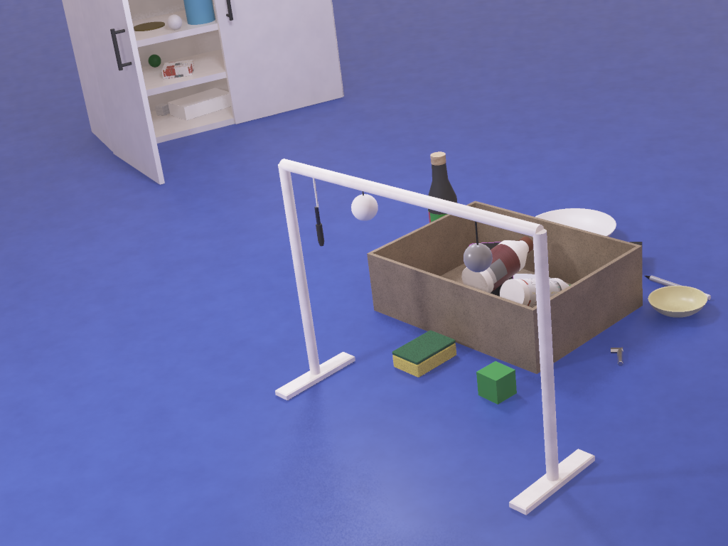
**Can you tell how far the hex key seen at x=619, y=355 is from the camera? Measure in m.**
About 1.91 m.

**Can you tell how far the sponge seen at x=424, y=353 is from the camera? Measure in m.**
About 1.94 m.

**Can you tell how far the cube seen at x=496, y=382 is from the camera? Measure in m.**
About 1.81 m.

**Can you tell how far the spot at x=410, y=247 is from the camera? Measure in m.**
About 2.20 m.

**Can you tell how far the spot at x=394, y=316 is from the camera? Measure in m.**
About 2.14 m.

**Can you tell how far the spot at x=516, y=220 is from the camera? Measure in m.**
About 1.48 m.

